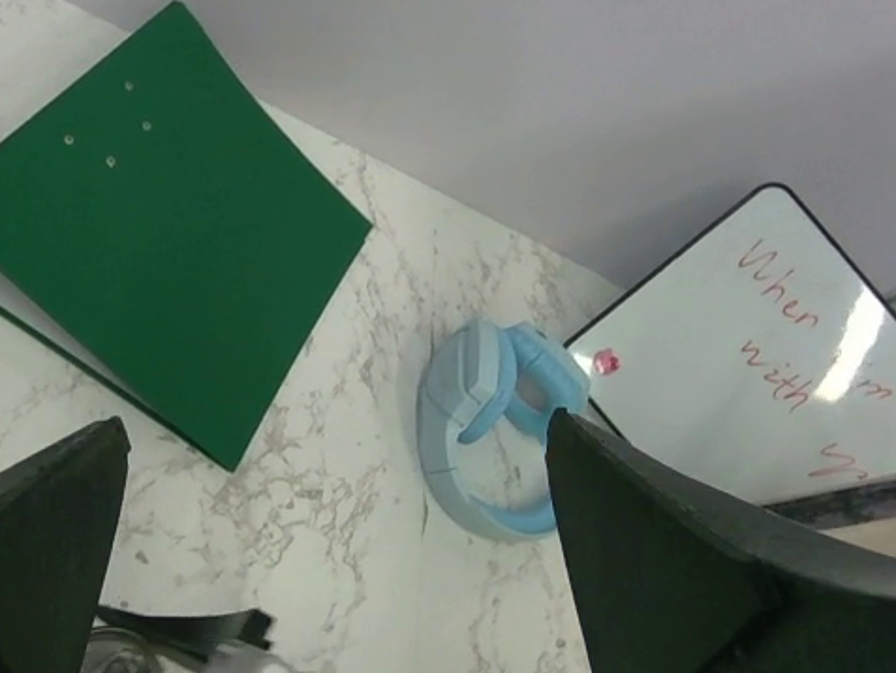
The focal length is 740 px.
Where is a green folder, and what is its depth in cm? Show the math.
Position in the image: (149, 228)
Edge pixels: (31, 118), (318, 314)
Span in the image = √((318 - 31)² + (314 - 118)²) = 348 px
Actual span ≈ 28.7 cm
Depth = focal length · actual span / span in the image = 740 · 28.7 / 348 = 61.0 cm
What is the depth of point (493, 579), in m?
0.667
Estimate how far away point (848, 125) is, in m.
0.718
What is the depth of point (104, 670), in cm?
32.6
